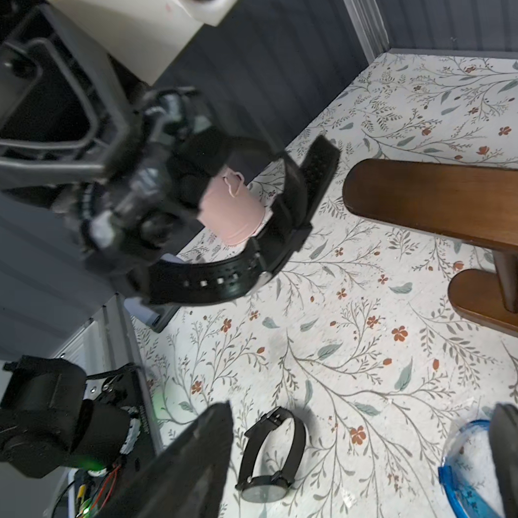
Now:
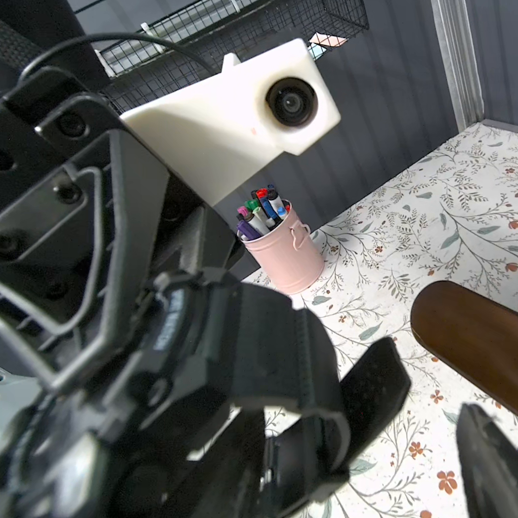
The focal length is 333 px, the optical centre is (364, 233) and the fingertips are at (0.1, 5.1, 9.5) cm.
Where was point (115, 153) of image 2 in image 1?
[55, 22]
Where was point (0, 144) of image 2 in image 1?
out of view
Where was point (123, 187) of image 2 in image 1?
[79, 46]
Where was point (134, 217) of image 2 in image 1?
[100, 66]
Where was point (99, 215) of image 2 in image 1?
[68, 71]
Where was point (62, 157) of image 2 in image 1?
out of view
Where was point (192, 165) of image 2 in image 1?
[120, 47]
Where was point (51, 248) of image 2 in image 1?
[26, 116]
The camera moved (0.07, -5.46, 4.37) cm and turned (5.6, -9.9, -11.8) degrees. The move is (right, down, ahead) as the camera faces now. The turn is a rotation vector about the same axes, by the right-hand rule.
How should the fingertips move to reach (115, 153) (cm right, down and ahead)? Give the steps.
Match in image 1: (55, 22)
Lens distortion: small, but non-square pixels can throw off triangulation
Depth by eye ≈ 9.7 cm
Right of the camera ≈ -7.2 cm
Down from the camera ≈ -2.1 cm
From the fingertips = (right, down, depth) - fingertips = (-7.2, -2.1, 9.7) - (0.1, 5.1, 9.5) = (-7.3, -7.2, 0.2) cm
Between the fingers? no
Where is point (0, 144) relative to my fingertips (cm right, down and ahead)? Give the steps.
Match in image 1: out of view, so can't triangulate
Depth by eye ≈ 9.9 cm
Right of the camera = (x - centre x) · depth / focal length = (0 - 364) · 9.9 / 333 = -10.8 cm
Down from the camera = (y - centre y) · depth / focal length = (144 - 233) · 9.9 / 333 = -2.6 cm
From the fingertips = (right, down, depth) - fingertips = (-10.8, -2.6, 9.9) - (0.1, 5.1, 9.5) = (-10.9, -7.7, 0.4) cm
Between the fingers? no
